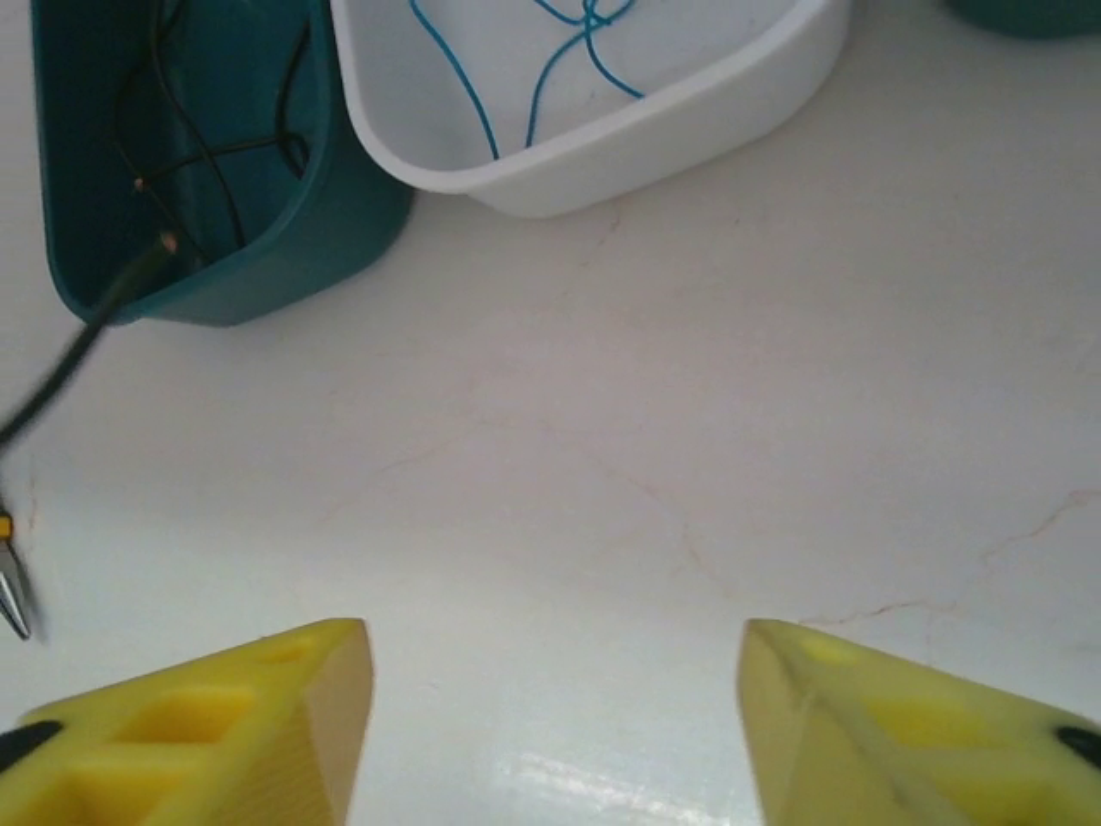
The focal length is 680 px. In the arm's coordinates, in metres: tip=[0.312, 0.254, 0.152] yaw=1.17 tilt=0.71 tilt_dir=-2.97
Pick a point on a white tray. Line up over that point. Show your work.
White tray: pixel (725, 69)
Going straight down, the gripper lands at: (737, 562)
Error right in the picture ≈ 0.012 m
Error up in the picture ≈ 0.127 m
Picture right, in the arm's axes = (cos(yaw), sin(yaw)) = (cos(1.17), sin(1.17)) = (0.390, 0.921)
Picture up, in the arm's axes = (-sin(yaw), cos(yaw)) = (-0.921, 0.390)
Move = error right · picture right + error up · picture up = 0.012 · (0.390, 0.921) + 0.127 · (-0.921, 0.390) = (-0.112, 0.061) m
Goal = tip + move = (0.312, 0.254) + (-0.112, 0.061) = (0.200, 0.315) m
Distance to move = √((-0.112)² + 0.061²) = 0.128 m
Lined up before the move (within 0.02 m)? 0.128 ≥ 0.02, so no
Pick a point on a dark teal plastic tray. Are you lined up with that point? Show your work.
Dark teal plastic tray: pixel (315, 228)
Going straight down, the gripper lands at: (737, 562)
Error right in the picture ≈ -0.133 m
Error up in the picture ≈ 0.115 m
Picture right, in the arm's axes = (cos(yaw), sin(yaw)) = (cos(1.17), sin(1.17)) = (0.390, 0.921)
Picture up, in the arm's axes = (-sin(yaw), cos(yaw)) = (-0.921, 0.390)
Move = error right · picture right + error up · picture up = -0.133 · (0.390, 0.921) + 0.115 · (-0.921, 0.390) = (-0.158, -0.078) m
Goal = tip + move = (0.312, 0.254) + (-0.158, -0.078) = (0.154, 0.176) m
Distance to move = √((-0.158)² + (-0.078)²) = 0.176 m
Lined up (within 0.02 m)? 0.176 ≥ 0.02, so no
